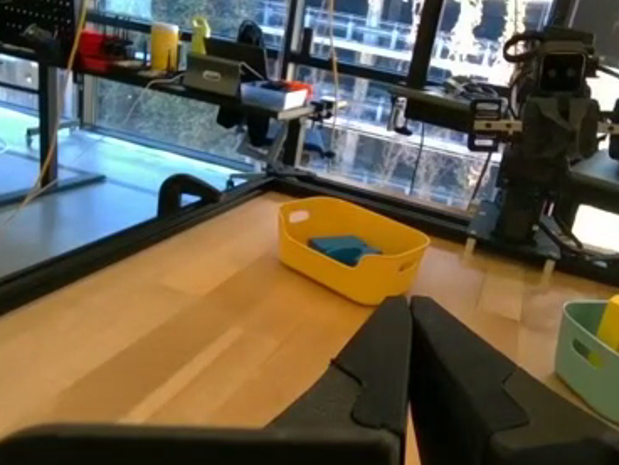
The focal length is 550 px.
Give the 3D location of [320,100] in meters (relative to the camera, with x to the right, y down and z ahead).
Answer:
(0.052, -0.573, 2.364)

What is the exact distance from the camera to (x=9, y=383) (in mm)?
367

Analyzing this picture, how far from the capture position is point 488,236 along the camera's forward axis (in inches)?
28.18

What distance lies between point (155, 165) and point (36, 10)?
5.124ft

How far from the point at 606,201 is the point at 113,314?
901mm

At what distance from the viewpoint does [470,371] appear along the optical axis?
7.2cm

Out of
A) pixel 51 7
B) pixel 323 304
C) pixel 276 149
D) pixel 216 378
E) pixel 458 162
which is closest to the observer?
pixel 216 378

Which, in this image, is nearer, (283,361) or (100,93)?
(283,361)

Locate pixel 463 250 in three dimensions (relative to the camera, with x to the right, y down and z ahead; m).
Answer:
(0.208, 0.024, 0.720)

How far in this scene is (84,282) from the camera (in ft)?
1.632

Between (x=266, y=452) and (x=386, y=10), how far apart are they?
3.626 metres

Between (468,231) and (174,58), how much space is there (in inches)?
78.02

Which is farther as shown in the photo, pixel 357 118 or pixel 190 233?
pixel 357 118

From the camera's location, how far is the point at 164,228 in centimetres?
60.8

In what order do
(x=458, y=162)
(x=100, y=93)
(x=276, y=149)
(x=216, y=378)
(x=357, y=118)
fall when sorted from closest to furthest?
1. (x=216, y=378)
2. (x=276, y=149)
3. (x=458, y=162)
4. (x=357, y=118)
5. (x=100, y=93)

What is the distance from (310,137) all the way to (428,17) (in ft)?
5.664

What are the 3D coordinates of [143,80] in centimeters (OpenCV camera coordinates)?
(-64.4, -59.7, 218.6)

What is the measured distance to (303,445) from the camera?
3.6 centimetres

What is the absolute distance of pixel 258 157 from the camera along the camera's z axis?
3156 millimetres

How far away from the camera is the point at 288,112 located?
6.891 feet

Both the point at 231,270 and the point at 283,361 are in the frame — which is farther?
the point at 231,270

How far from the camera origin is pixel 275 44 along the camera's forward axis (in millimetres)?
3612

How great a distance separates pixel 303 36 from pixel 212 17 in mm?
651
